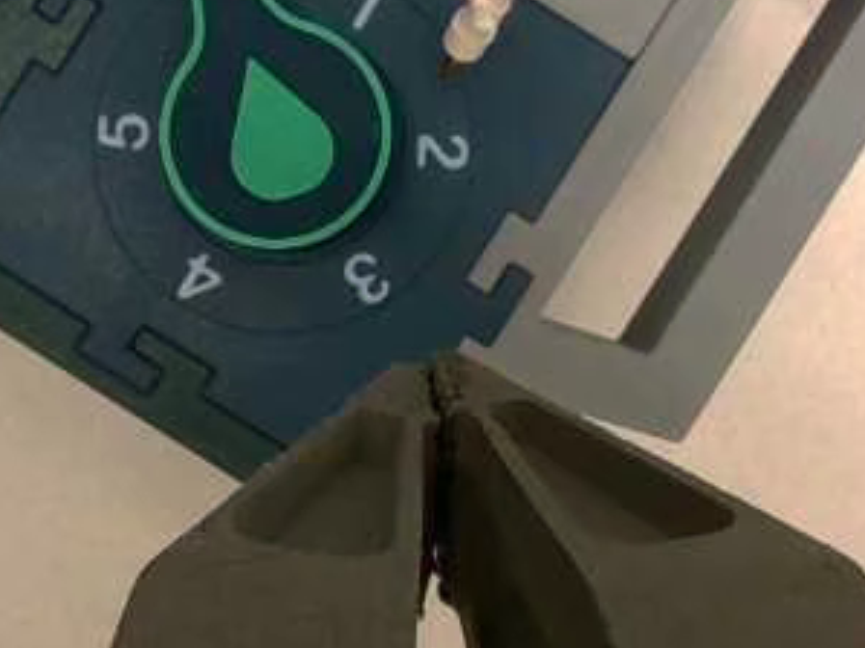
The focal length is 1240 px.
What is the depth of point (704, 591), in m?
0.081
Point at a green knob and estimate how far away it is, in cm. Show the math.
Location: (270, 131)
Edge pixels: (174, 70), (387, 91)
Size in the image = sqrt((387 - 174)^2 + (91 - 70)^2) = 214 px
True size ≈ 3.8 cm
Distance = focal length * true size / size in the image = 1240 * 3.8 / 214 = 22.0 cm
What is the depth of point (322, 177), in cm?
21.8
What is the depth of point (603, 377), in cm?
23.7
